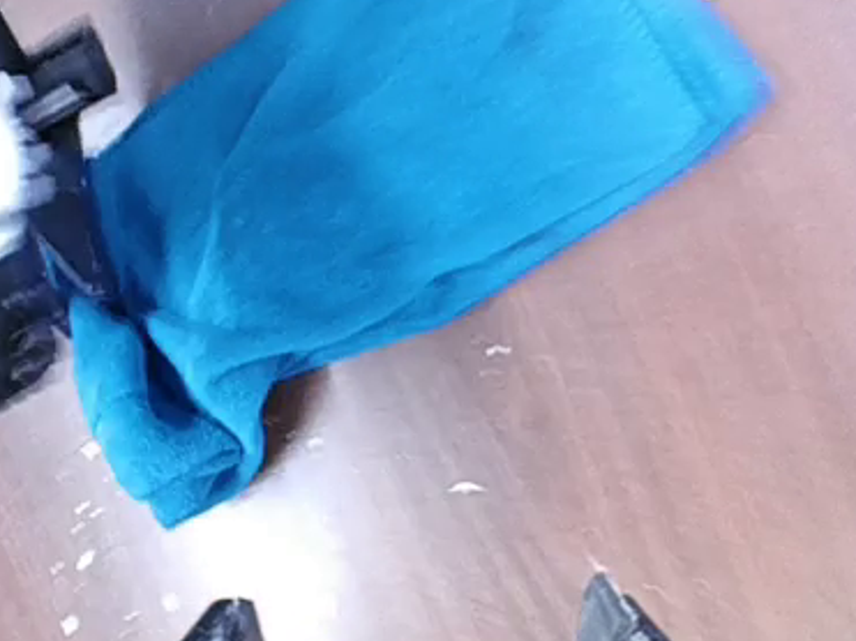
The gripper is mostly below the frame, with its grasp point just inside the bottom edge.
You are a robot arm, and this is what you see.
The Euclidean distance from the gripper fingertips to the blue towel at (497, 72) is 8.4 inches.
